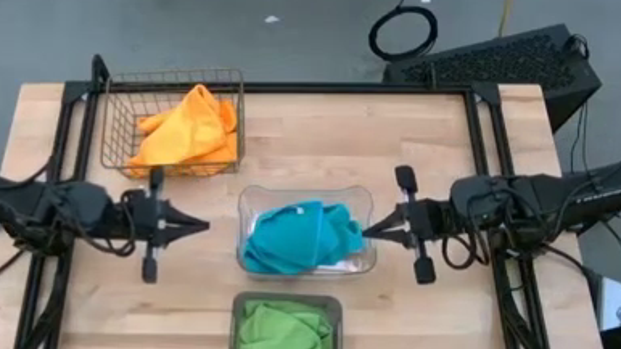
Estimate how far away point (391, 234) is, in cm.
81.6
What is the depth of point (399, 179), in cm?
81.7
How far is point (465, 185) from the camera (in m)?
0.714
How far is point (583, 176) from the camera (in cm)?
74.1
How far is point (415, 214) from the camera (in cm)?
74.7
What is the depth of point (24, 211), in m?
0.754
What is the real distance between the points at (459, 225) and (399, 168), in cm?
12.6
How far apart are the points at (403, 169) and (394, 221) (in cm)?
8.3
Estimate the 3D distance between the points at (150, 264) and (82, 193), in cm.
14.7
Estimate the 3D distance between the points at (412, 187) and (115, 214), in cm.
46.4
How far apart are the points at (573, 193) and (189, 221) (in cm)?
57.4
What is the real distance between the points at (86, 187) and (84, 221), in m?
0.047
